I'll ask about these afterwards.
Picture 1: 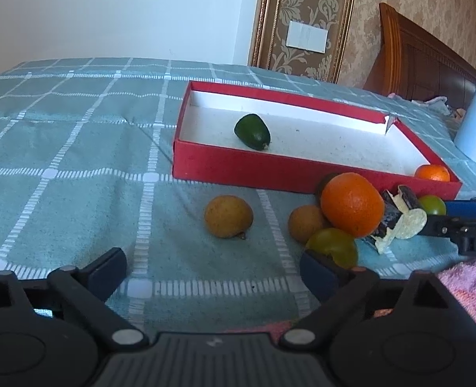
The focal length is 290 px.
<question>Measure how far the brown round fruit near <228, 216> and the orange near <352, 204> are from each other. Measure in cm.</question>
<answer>7.5 centimetres</answer>
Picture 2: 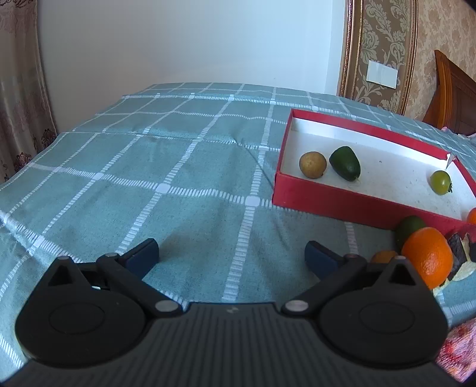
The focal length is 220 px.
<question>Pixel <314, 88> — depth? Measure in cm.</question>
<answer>79.0 centimetres</answer>
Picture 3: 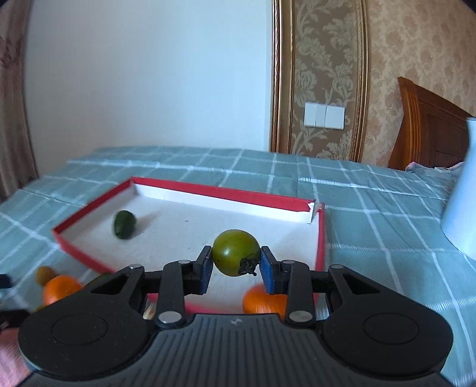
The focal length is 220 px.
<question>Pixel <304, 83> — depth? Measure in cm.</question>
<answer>71.0 centimetres</answer>
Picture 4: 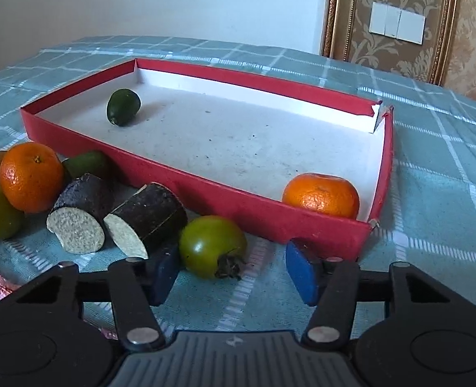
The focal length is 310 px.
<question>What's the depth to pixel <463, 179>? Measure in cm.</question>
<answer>25.0 centimetres</answer>
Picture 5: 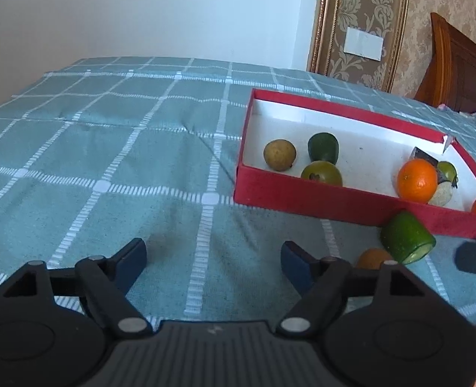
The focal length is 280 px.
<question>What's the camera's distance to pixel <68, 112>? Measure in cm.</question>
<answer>29.7 centimetres</answer>
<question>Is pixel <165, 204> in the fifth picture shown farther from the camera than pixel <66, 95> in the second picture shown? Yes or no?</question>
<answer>No</answer>
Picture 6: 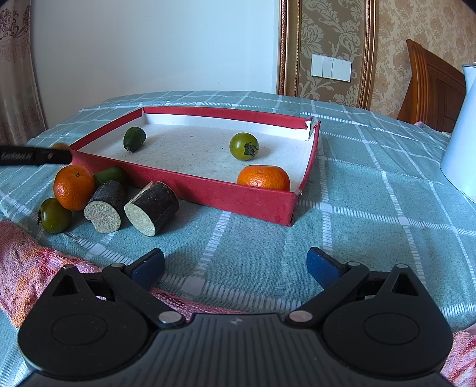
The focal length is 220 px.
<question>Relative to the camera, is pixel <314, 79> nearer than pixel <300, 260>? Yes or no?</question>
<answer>No</answer>
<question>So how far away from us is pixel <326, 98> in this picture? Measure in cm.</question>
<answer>77.9 centimetres</answer>
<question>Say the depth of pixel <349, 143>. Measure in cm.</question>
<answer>32.7 centimetres</answer>
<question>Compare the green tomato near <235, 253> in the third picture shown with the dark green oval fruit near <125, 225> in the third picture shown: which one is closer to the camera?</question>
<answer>The green tomato</answer>
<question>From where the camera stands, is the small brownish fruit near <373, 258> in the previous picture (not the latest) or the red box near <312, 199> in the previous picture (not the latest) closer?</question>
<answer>The small brownish fruit</answer>
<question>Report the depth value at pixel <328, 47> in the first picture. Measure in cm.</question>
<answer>94.4 centimetres</answer>
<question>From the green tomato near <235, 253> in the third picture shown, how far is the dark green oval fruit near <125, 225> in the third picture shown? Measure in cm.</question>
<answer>19.5 centimetres</answer>
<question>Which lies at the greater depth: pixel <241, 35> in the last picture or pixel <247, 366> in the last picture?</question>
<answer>Pixel <241, 35> in the last picture</answer>
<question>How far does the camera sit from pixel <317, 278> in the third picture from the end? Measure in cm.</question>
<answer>9.1 centimetres</answer>
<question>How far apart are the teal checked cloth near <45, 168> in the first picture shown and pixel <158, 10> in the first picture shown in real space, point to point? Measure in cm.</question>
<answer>72.6 centimetres</answer>
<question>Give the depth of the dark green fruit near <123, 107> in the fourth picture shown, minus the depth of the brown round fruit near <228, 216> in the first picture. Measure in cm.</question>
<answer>9.2 centimetres</answer>
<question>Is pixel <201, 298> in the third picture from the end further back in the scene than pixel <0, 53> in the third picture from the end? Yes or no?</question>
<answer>No</answer>
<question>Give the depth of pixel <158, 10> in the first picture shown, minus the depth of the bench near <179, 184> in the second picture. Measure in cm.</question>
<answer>50.0 centimetres</answer>
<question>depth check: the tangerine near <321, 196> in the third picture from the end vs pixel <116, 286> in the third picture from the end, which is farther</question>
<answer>The tangerine near <321, 196> in the third picture from the end</answer>
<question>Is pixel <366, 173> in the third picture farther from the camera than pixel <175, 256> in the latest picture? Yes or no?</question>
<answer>Yes</answer>
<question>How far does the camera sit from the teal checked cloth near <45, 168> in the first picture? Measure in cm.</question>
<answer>20.9 centimetres</answer>
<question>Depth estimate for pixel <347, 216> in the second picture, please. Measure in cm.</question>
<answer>17.1 centimetres</answer>
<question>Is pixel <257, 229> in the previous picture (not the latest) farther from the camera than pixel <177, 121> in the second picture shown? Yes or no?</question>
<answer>No</answer>
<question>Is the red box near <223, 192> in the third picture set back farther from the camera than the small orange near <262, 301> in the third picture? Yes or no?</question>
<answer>Yes</answer>
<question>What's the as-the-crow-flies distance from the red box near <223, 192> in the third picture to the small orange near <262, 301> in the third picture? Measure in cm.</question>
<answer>19.4 centimetres</answer>
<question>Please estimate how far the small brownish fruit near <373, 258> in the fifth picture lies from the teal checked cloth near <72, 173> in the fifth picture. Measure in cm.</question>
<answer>23.8 centimetres</answer>
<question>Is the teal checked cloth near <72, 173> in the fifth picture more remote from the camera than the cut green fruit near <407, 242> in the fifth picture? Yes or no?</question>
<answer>Yes</answer>
